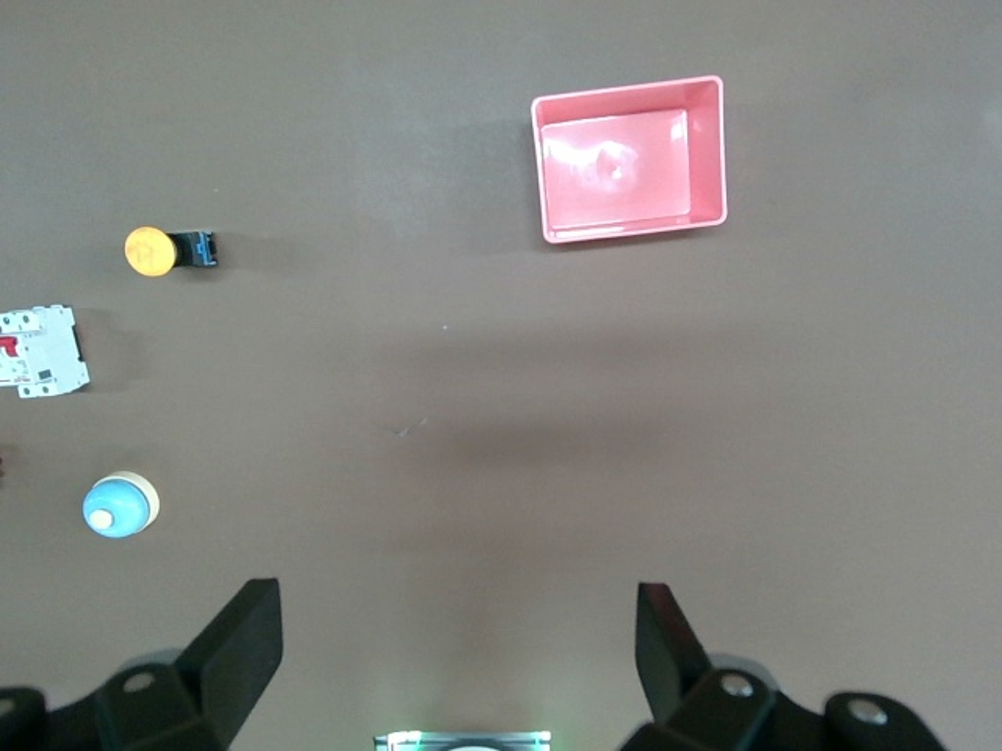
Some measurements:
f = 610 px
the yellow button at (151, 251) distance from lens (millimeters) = 479
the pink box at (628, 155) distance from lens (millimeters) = 529
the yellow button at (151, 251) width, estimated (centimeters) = 4.0
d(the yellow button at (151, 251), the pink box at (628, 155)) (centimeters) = 40.4
